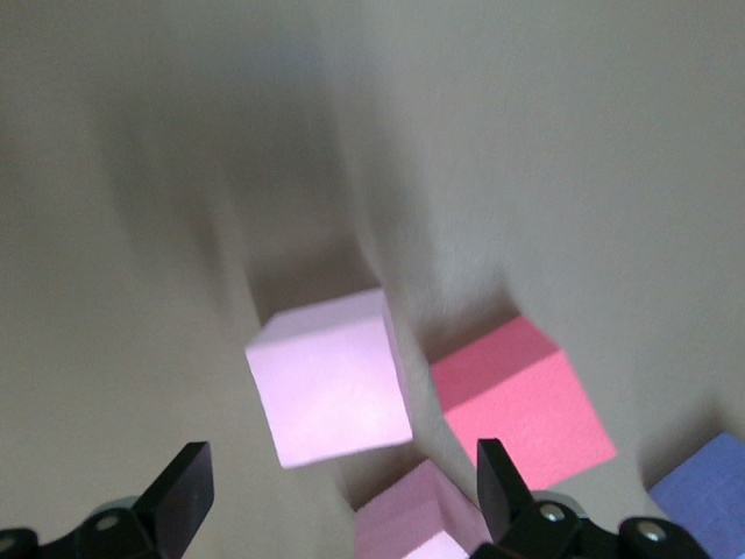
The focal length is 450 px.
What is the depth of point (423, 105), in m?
0.229
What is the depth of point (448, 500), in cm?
24.4
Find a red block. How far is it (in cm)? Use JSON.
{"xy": [523, 401], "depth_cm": 20.0}
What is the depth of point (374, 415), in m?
0.194
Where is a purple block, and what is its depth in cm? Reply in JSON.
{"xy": [703, 490], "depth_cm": 24.7}
